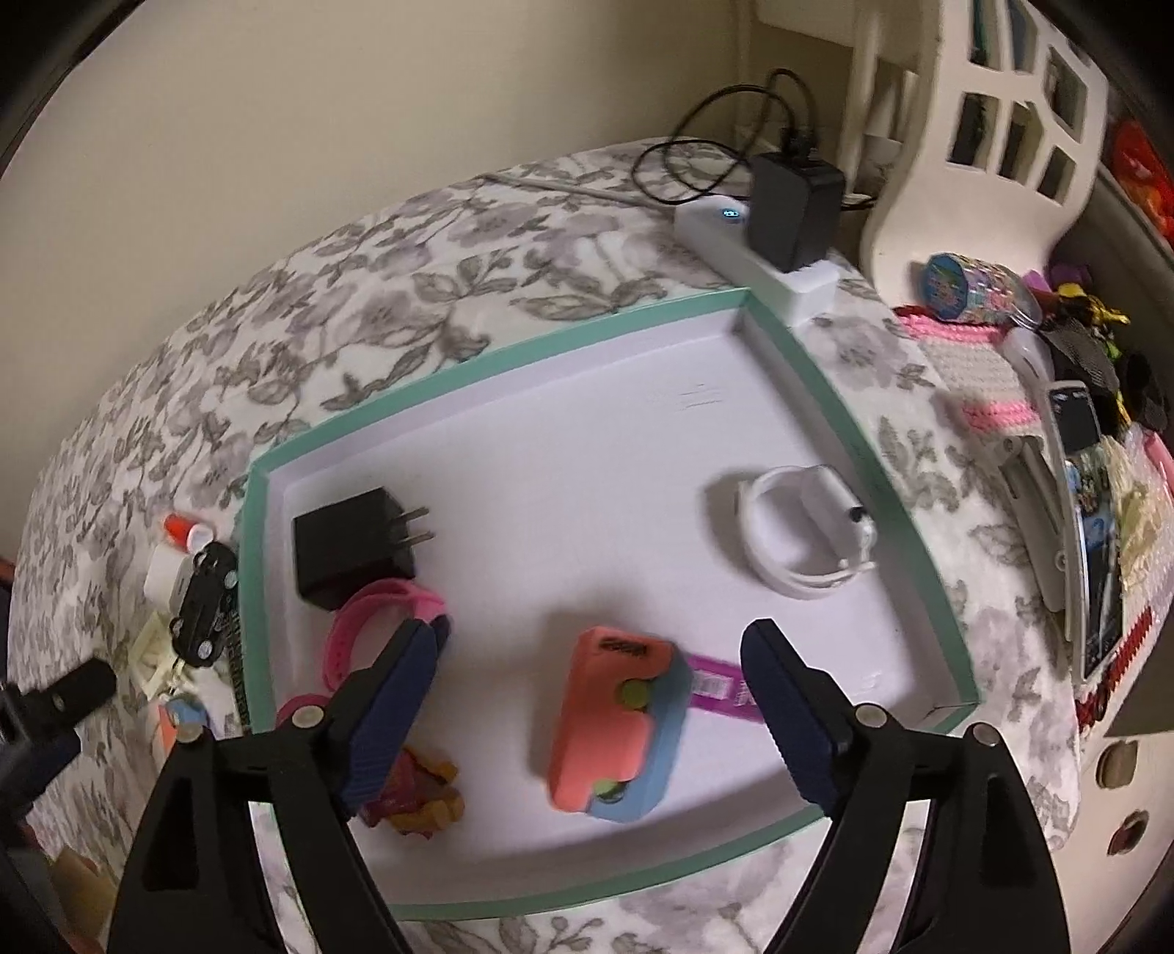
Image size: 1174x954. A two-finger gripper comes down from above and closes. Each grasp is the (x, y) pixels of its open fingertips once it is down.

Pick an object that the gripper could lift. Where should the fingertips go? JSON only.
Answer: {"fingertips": [[537, 710], [707, 745]]}

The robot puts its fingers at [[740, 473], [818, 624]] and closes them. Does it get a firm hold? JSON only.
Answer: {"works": true}

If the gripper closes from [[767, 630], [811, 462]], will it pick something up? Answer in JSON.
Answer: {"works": true}

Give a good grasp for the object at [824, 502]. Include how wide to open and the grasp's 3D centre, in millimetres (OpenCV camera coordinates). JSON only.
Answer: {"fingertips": [[721, 473], [861, 609]], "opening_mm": 85, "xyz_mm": [86, 15, 172]}

